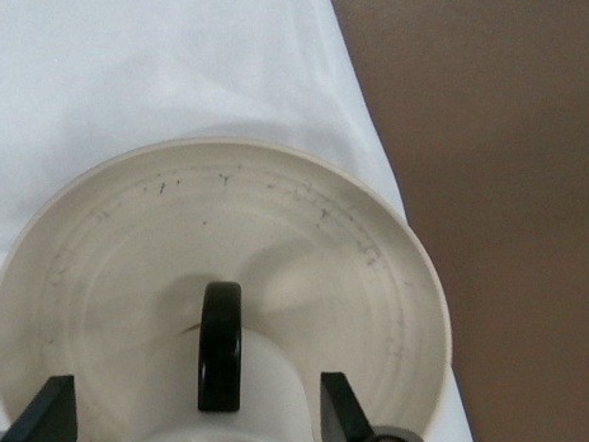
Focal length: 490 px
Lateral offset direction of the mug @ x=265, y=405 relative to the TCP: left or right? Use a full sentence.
The mug @ x=265, y=405 lies to the gripper's right.
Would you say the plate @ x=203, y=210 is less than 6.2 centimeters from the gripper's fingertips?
No.
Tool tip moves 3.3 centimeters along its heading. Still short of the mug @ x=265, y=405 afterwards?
Yes.
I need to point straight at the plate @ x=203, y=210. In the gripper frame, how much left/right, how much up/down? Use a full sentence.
Move the gripper 0.2 centimeters left and 5.0 centimeters up.
